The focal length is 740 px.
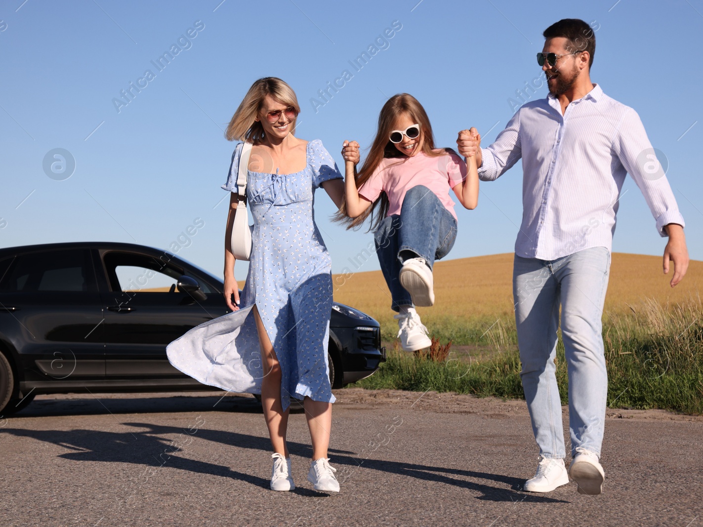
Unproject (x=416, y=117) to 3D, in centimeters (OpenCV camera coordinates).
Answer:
(37, -82, 417)

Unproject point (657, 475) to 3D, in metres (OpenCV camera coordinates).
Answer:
(1.85, 1.28, 4.46)

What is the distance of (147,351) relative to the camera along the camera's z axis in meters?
7.70

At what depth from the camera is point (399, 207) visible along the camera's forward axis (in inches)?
159

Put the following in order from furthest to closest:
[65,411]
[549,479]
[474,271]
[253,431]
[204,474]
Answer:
[474,271] > [65,411] > [253,431] > [204,474] > [549,479]

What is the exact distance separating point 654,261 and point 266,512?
192 ft

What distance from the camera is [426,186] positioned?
13.1 ft

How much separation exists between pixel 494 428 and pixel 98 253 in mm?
4551

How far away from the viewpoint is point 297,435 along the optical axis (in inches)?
256

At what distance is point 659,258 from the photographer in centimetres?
6132

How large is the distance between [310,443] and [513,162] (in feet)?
9.64

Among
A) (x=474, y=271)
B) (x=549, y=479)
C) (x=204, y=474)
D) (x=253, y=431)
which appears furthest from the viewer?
(x=474, y=271)

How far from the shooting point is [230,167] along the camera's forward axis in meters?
4.46

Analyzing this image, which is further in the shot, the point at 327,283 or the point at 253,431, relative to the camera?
the point at 253,431

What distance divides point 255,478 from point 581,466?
2085 millimetres

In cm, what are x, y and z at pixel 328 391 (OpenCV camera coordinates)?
(-13, 72, 418)

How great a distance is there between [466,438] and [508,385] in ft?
10.2

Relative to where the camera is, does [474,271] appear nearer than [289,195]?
No

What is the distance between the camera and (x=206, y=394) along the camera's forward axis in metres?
10.3

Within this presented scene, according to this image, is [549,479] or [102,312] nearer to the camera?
[549,479]

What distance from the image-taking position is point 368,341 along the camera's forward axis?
8.30 metres

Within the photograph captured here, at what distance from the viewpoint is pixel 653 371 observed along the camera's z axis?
8800mm

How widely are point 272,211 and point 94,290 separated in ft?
14.1
